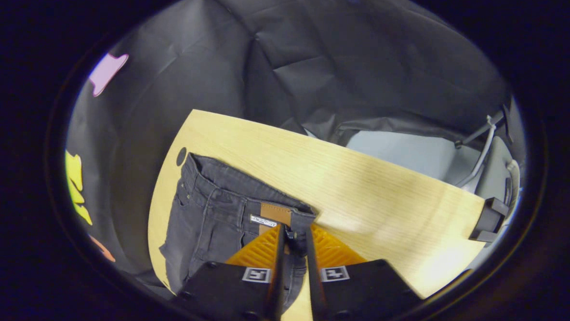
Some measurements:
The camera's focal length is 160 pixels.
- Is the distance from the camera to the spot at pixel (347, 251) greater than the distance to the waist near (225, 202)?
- No
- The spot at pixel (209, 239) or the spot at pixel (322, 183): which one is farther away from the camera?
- The spot at pixel (209, 239)
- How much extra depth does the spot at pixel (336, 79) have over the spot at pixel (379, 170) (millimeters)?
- 506 millimetres
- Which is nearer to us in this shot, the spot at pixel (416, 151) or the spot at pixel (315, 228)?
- The spot at pixel (315, 228)
